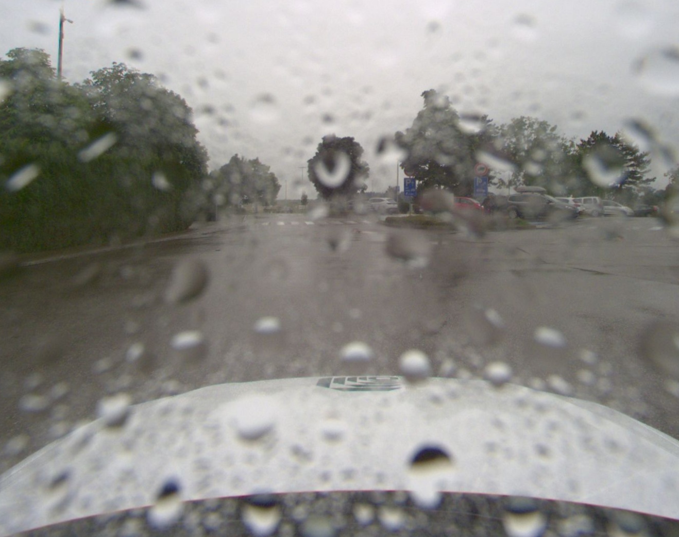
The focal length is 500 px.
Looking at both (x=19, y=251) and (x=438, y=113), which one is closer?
(x=19, y=251)

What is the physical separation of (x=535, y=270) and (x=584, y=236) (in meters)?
8.99

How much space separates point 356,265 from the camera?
10.7m

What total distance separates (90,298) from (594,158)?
6187 centimetres

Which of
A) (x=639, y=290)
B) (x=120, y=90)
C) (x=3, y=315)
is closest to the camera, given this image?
(x=639, y=290)

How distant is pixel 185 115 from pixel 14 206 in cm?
3287

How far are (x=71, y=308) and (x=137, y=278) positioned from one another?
11.2 feet

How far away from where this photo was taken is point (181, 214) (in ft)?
71.5

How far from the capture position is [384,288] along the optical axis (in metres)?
8.10

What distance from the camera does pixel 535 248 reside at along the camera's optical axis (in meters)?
13.5

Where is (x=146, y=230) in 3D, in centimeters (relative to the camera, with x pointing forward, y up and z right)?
(1906, 149, -730)

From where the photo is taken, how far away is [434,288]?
26.1ft

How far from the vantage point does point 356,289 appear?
788cm

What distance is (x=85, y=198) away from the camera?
608 inches

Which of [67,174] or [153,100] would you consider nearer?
[67,174]

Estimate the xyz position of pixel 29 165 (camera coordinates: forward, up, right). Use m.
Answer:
(13.24, 2.73, -8.26)

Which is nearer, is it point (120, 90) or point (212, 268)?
point (212, 268)

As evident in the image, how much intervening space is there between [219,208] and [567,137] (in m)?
49.9

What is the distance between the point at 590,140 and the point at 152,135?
2496 inches

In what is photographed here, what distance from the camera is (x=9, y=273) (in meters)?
12.9

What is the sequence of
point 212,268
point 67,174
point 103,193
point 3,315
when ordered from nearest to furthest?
point 212,268 → point 3,315 → point 67,174 → point 103,193

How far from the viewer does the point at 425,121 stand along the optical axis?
22.7 m

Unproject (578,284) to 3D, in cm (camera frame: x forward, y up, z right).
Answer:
(807, -22, 383)
